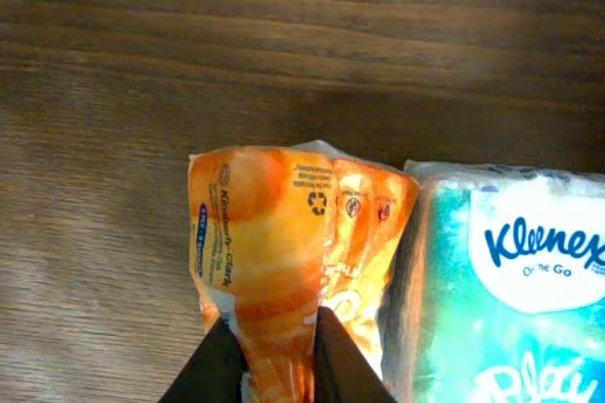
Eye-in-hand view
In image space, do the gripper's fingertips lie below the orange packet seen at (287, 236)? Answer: Yes.
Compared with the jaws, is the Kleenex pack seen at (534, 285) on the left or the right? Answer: Right.
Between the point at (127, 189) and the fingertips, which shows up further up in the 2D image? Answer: The point at (127, 189).
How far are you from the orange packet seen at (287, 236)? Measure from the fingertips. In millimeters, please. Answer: 29 mm.
